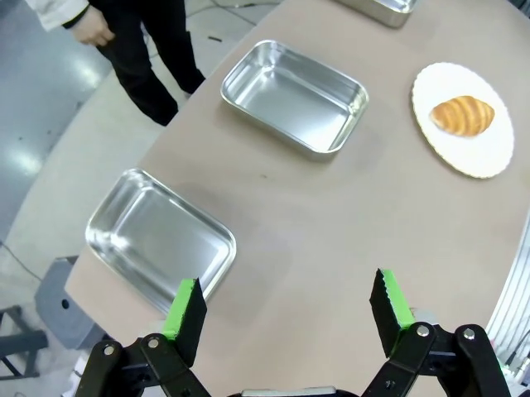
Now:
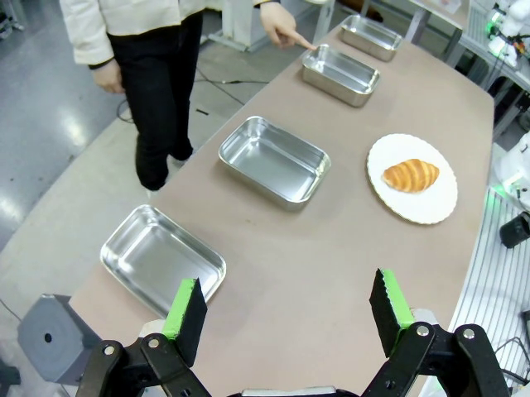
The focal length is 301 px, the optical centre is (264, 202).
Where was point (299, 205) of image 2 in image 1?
[327, 155]
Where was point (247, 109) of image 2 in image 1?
[257, 32]
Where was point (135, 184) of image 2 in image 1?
[147, 123]
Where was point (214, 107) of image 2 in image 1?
[227, 32]
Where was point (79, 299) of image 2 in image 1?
[74, 282]
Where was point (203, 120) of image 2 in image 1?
[216, 48]
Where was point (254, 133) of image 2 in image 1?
[267, 61]
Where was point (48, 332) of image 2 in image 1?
[65, 299]
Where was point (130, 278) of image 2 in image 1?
[125, 256]
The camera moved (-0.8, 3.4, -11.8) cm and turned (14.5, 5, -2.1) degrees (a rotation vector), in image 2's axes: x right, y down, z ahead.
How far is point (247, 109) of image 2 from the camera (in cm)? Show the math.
Same point in image 1: (257, 32)
Lens distortion: too large to triangulate
Depth: about 65.0 cm
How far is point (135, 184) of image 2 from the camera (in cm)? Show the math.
Same point in image 1: (147, 123)
Lens distortion: too large to triangulate
Depth: about 158.0 cm
